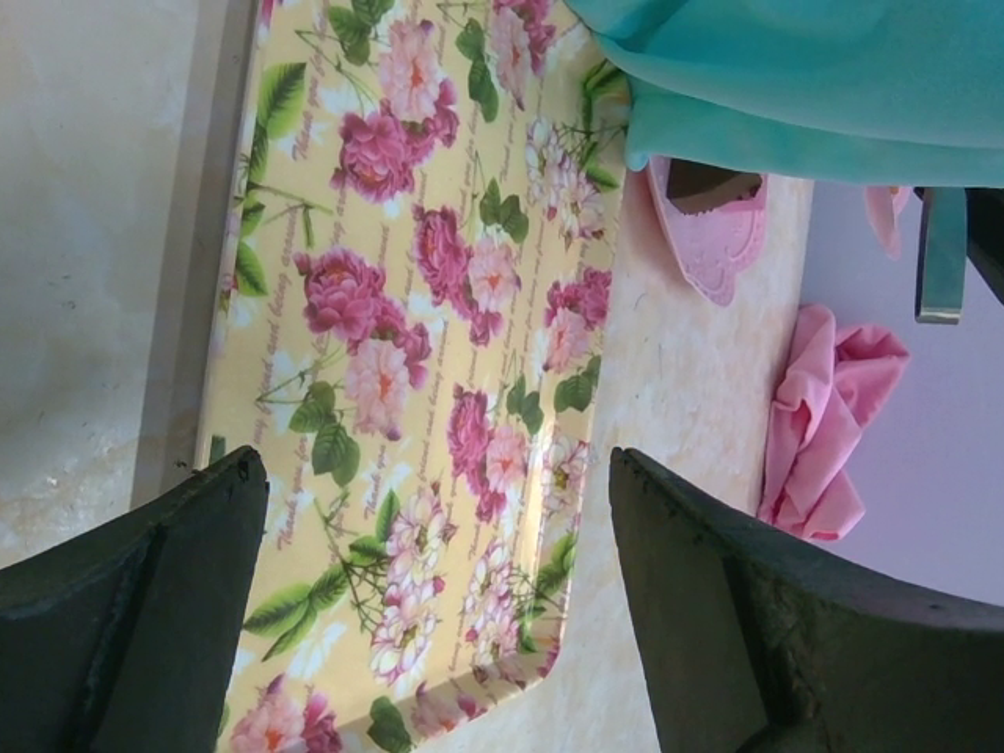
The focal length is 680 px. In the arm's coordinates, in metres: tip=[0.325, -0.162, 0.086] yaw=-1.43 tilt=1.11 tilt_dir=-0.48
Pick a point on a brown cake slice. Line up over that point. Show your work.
Brown cake slice: pixel (705, 187)
Where the gripper would land: (250, 435)
Gap right in the image ~ 0.294 m
Gap up in the image ~ 0.117 m
Image right, in the arm's axes = (cos(yaw), sin(yaw)) = (cos(-1.43), sin(-1.43)) = (0.140, -0.990)
Image up, in the arm's axes = (-sin(yaw), cos(yaw)) = (0.990, 0.140)
Move = gap right * image right + gap up * image up = 0.294 * (0.140, -0.990) + 0.117 * (0.990, 0.140) = (0.157, -0.275) m
New position = tip + move = (0.325, -0.162) + (0.157, -0.275) = (0.482, -0.437) m
Distance to move = sqrt(0.157**2 + (-0.275)**2) = 0.317 m
Lined up to begin with (within 0.02 m)? 0.317 >= 0.02, so no
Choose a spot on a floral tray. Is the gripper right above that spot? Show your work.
Floral tray: pixel (403, 361)
Where the gripper would land: (250, 435)
Gap right in the image ~ 0.062 m
Gap up in the image ~ 0.019 m
Image right, in the arm's axes = (cos(yaw), sin(yaw)) = (cos(-1.43), sin(-1.43)) = (0.140, -0.990)
Image up, in the arm's axes = (-sin(yaw), cos(yaw)) = (0.990, 0.140)
Move = gap right * image right + gap up * image up = 0.062 * (0.140, -0.990) + 0.019 * (0.990, 0.140) = (0.027, -0.059) m
New position = tip + move = (0.325, -0.162) + (0.027, -0.059) = (0.352, -0.221) m
Distance to move = sqrt(0.027**2 + (-0.059)**2) = 0.065 m
Lined up (within 0.02 m)? 0.065 >= 0.02, so no
